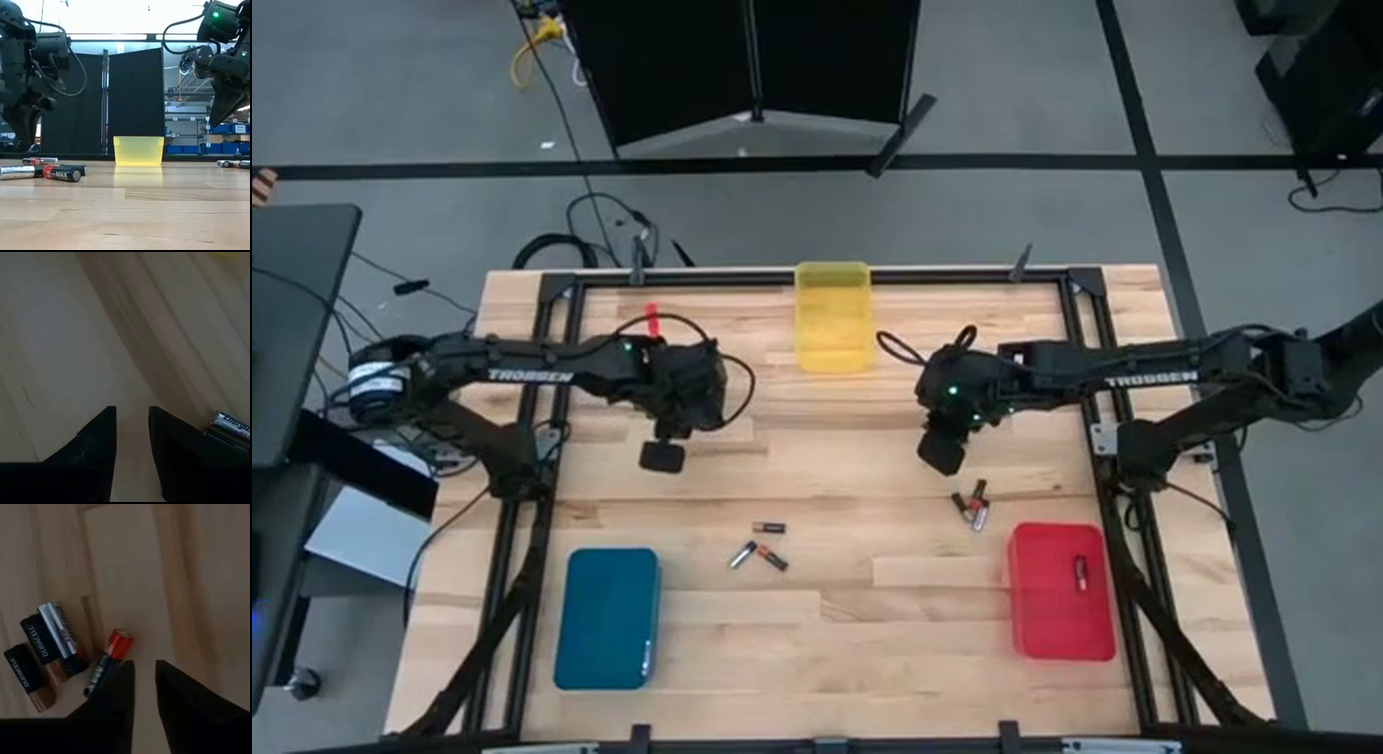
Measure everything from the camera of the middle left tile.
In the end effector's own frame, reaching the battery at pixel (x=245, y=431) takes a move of 90 mm right, 39 mm down and 46 mm forward.
